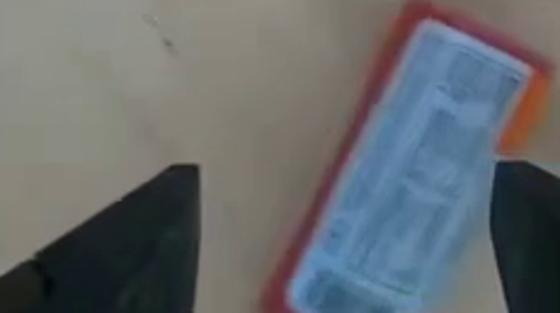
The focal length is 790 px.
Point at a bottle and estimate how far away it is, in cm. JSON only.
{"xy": [456, 88], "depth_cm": 14.7}
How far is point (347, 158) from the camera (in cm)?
15.4
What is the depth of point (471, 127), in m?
0.146
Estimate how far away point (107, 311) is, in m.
0.065
